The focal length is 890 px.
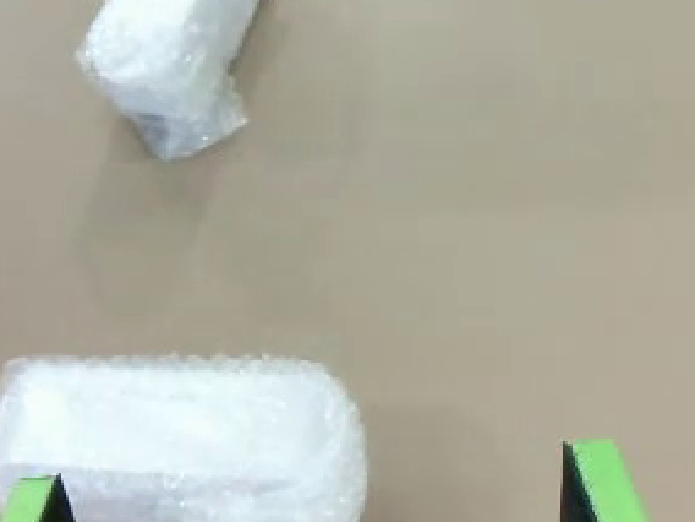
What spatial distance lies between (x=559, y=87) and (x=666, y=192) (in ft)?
0.294

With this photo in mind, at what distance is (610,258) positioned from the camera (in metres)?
0.456

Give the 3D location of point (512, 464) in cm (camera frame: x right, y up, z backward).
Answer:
(7.8, -9.5, -40.7)

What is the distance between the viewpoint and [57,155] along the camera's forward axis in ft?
1.613

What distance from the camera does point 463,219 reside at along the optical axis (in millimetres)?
467

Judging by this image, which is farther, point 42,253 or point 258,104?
point 258,104

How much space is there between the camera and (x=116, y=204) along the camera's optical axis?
0.475 meters

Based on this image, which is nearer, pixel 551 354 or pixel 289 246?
pixel 551 354

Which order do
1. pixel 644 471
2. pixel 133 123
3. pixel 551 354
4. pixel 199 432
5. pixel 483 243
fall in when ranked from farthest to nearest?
pixel 133 123 → pixel 483 243 → pixel 551 354 → pixel 644 471 → pixel 199 432

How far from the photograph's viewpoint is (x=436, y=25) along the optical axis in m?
0.530

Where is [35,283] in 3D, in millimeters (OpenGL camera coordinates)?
(-165, -12, -454)

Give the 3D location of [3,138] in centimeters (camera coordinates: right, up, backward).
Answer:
(-20.4, 7.2, -49.8)

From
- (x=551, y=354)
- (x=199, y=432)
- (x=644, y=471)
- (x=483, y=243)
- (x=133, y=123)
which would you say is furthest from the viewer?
(x=133, y=123)

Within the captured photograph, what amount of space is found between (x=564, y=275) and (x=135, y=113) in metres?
0.238

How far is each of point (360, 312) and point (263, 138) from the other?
0.119 meters

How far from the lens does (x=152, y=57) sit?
0.423 metres

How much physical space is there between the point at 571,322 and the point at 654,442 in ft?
0.242

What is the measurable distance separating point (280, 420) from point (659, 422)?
0.196 m

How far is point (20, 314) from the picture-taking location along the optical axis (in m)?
0.445

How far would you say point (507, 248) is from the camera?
1.505 ft

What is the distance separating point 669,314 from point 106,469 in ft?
0.941

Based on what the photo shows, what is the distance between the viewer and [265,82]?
512mm

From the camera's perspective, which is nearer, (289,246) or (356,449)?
(356,449)
